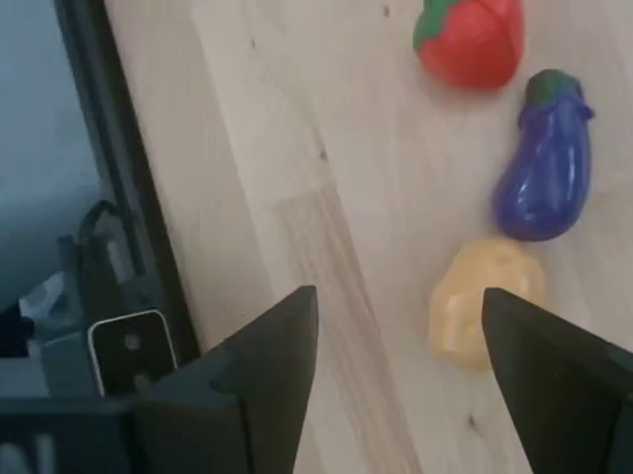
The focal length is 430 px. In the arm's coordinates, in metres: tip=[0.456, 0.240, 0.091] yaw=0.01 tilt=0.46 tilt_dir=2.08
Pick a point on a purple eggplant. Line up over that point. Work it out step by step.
Purple eggplant: at (542, 190)
Spot straight below the gripper: (433, 287)
Gap right in the image: about 0.040 m
Gap up in the image: about 0.038 m
Image right, in the arm's axes = (cos(yaw), sin(yaw)) = (cos(0.01), sin(0.01)) = (1.000, 0.010)
Image up, in the arm's axes = (-sin(yaw), cos(yaw)) = (-0.010, 1.000)
Move = gap right * image right + gap up * image up = 0.040 * (1.000, 0.010) + 0.038 * (-0.010, 1.000) = (0.040, 0.038) m
Goal = tip + move = (0.456, 0.240) + (0.040, 0.038) = (0.496, 0.278) m
Distance to move = sqrt(0.040^2 + 0.038^2) = 0.055 m
Lined up before the move (within 0.02 m)? 0.055 >= 0.02, so no
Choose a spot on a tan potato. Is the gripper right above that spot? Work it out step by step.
Tan potato: at (492, 263)
Spot straight below the gripper: (433, 287)
Gap right in the image: about 0.023 m
Gap up in the image: about 0.010 m
Image right, in the arm's axes = (cos(yaw), sin(yaw)) = (cos(0.01), sin(0.01)) = (1.000, 0.010)
Image up, in the arm's axes = (-sin(yaw), cos(yaw)) = (-0.010, 1.000)
Move = gap right * image right + gap up * image up = 0.023 * (1.000, 0.010) + 0.010 * (-0.010, 1.000) = (0.023, 0.010) m
Goal = tip + move = (0.456, 0.240) + (0.023, 0.010) = (0.479, 0.250) m
Distance to move = sqrt(0.023^2 + 0.010^2) = 0.025 m
Lined up (within 0.02 m)? 0.025 >= 0.02, so no
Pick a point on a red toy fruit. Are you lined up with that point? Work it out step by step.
Red toy fruit: at (468, 30)
Spot straight below the gripper: (433, 287)
Gap right in the image: about 0.014 m
Gap up in the image: about 0.097 m
Image right, in the arm's axes = (cos(yaw), sin(yaw)) = (cos(0.01), sin(0.01)) = (1.000, 0.010)
Image up, in the arm's axes = (-sin(yaw), cos(yaw)) = (-0.010, 1.000)
Move = gap right * image right + gap up * image up = 0.014 * (1.000, 0.010) + 0.097 * (-0.010, 1.000) = (0.013, 0.097) m
Goal = tip + move = (0.456, 0.240) + (0.013, 0.097) = (0.469, 0.337) m
Distance to move = sqrt(0.013^2 + 0.097^2) = 0.098 m
Lined up (within 0.02 m)? 0.098 >= 0.02, so no
